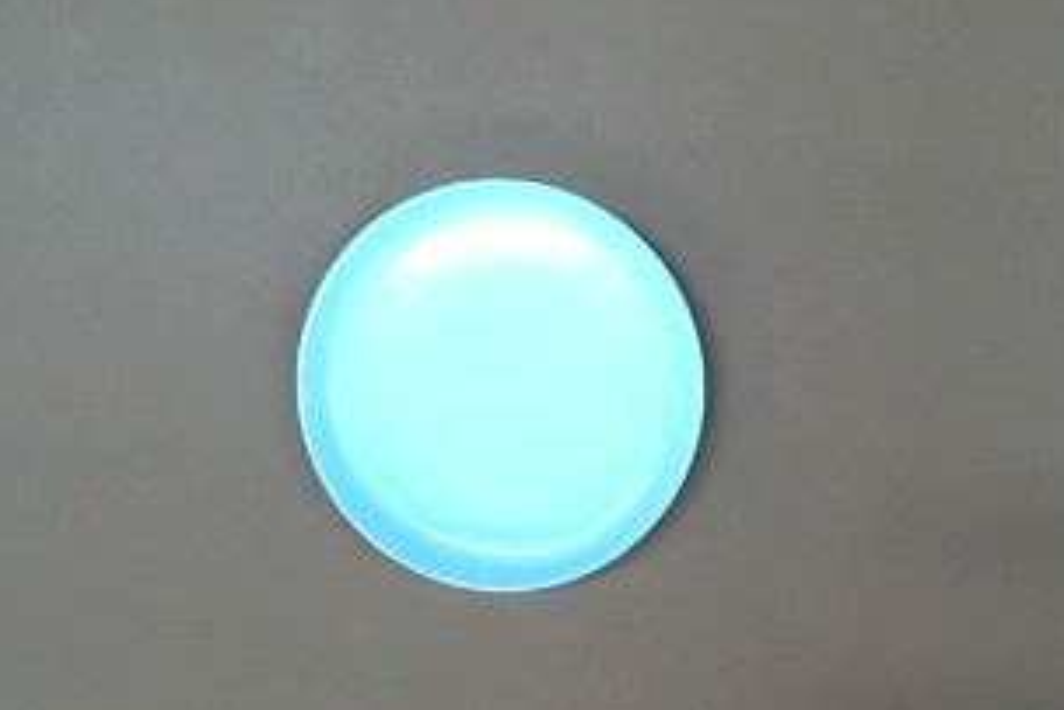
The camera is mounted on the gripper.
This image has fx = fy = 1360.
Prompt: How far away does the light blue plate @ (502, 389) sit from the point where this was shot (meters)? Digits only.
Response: 0.621

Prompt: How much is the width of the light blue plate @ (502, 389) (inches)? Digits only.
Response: 7.2

